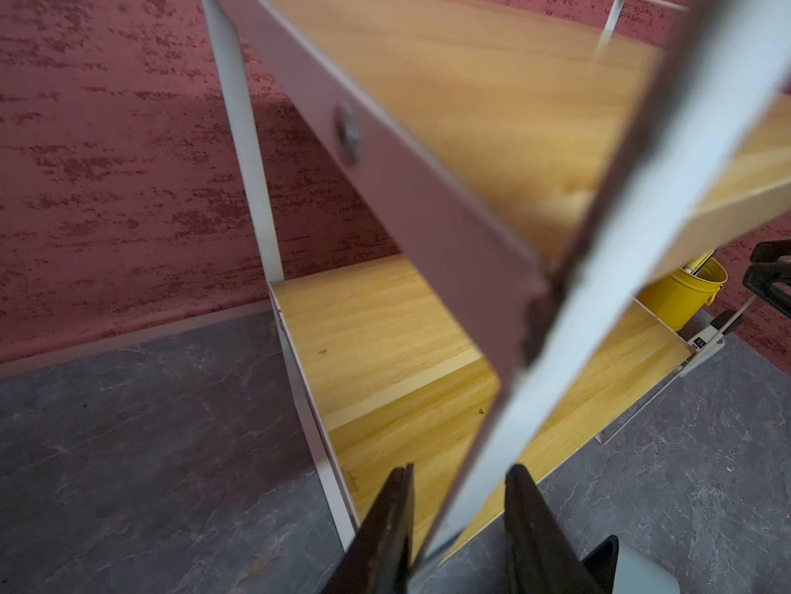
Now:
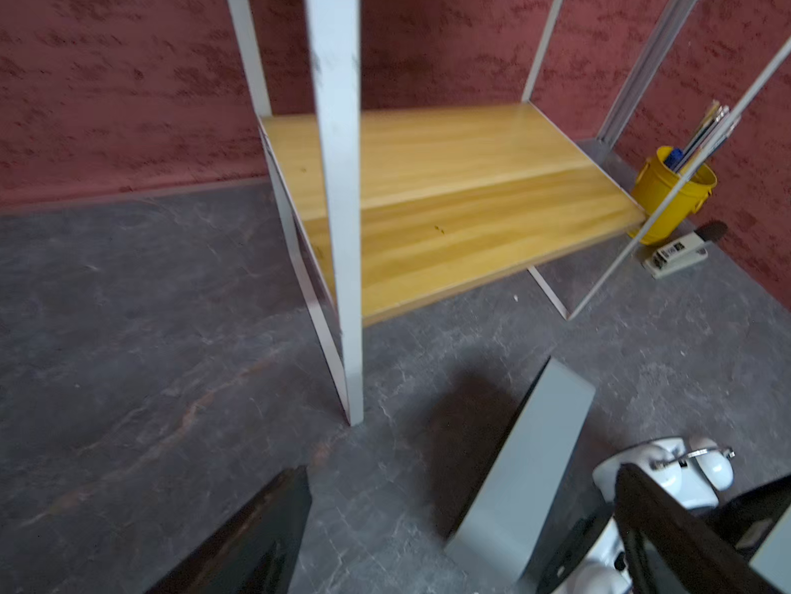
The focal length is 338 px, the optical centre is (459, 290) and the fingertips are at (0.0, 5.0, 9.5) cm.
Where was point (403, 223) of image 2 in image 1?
[443, 412]
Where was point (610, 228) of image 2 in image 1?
[659, 377]
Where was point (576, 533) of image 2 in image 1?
out of view
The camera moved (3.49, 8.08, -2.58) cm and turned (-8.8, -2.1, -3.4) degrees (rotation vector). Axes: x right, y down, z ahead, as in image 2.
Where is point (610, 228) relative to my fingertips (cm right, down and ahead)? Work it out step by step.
Match in image 1: (659, 377)
Lens distortion: small, but non-square pixels can throw off triangulation
Estimated depth ≈ 29.2 cm
Right of the camera ≈ 13.1 cm
Down from the camera ≈ -5.0 cm
Offset = (right, down, depth) - fingertips = (13.1, -5.0, 29.2) - (0.0, 5.0, 9.5) = (13.1, -10.0, 19.7) cm
Would the fingertips close on that exact spot? no
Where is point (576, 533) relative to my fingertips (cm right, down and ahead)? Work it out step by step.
Match in image 1: out of view, so can't triangulate
Estimated depth ≈ 27.0 cm
Right of the camera ≈ 9.4 cm
Down from the camera ≈ 18.1 cm
Offset = (right, down, depth) - fingertips = (9.4, 18.1, 27.0) - (0.0, 5.0, 9.5) = (9.4, 13.1, 17.5) cm
Would the fingertips close on that exact spot? no
